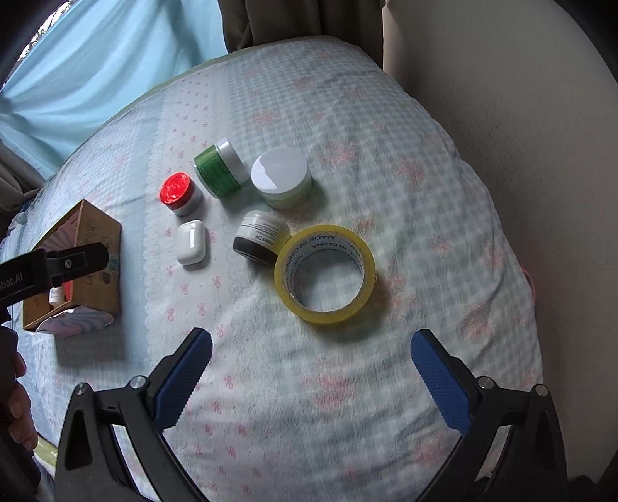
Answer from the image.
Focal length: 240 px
Question: A crop window is centered on the red-lidded round jar at (179, 194). To re-center it on the yellow tape roll at (318, 238), which way should it slide, right or left?
a: left b: right
Answer: b

Question: Drag the red-lidded round jar at (179, 194) horizontally toward the nearest side edge of the frame. Which of its sides is at the back, left or right?
a: right b: left
Answer: a

